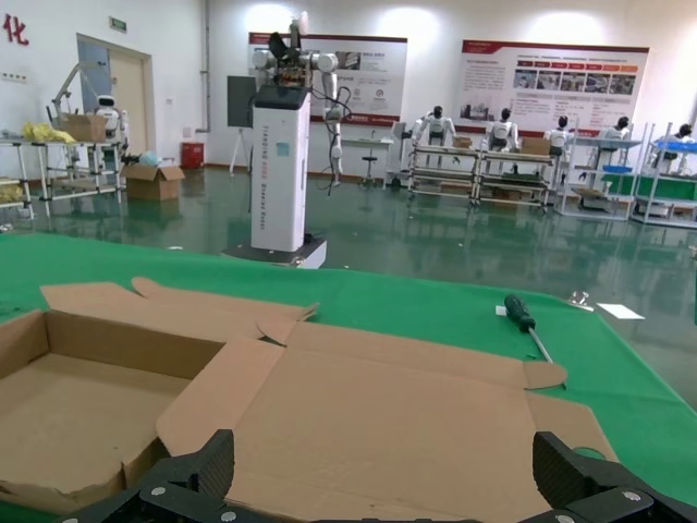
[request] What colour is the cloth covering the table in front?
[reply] The cloth on the table is green.
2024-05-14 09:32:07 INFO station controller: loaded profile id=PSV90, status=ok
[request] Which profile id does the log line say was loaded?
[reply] The log line says profile PSV90 was loaded.
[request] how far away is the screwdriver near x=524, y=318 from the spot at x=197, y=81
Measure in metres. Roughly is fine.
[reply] I'd say 7.4m.
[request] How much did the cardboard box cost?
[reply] Can't tell from the photo
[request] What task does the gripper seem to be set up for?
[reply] Handling an open cardboard box
